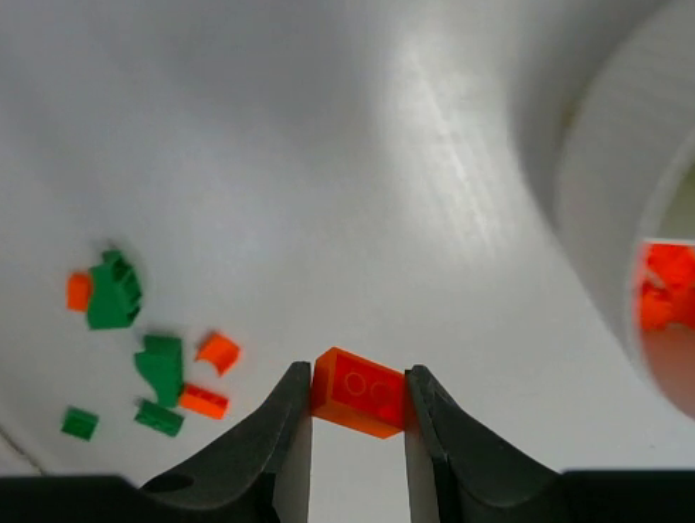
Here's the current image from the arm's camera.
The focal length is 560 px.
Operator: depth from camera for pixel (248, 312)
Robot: Looks like 26.8cm.
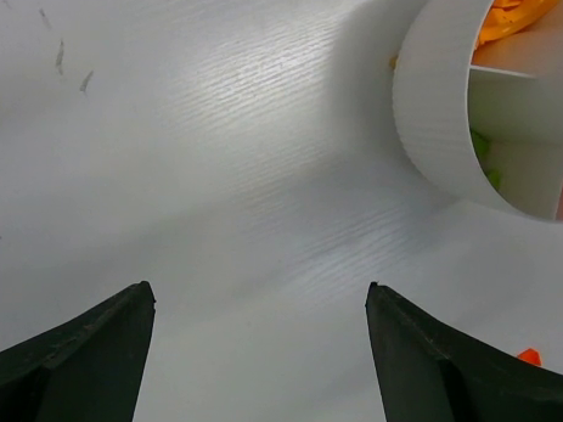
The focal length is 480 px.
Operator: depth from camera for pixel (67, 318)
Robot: Looks like 28.8cm.
